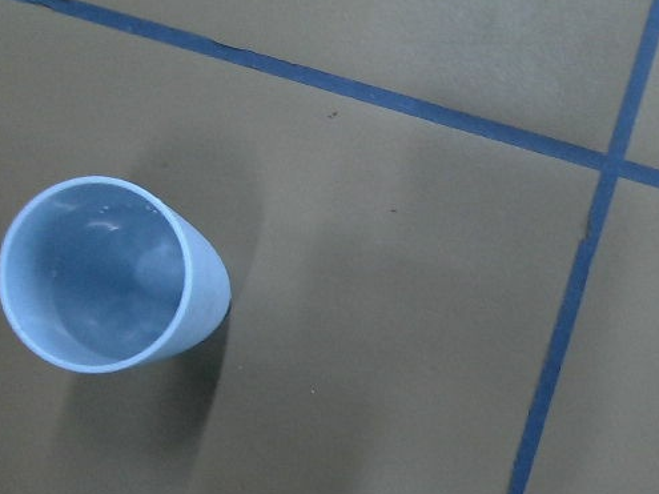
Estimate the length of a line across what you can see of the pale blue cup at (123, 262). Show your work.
Physical size ≈ 7.9 cm
Opposite edges: (34, 352), (174, 212)
Size in pixels = √((174 - 34)² + (352 - 212)²) = 198 px
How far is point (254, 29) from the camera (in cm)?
35.4
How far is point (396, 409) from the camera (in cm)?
34.1
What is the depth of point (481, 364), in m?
0.34
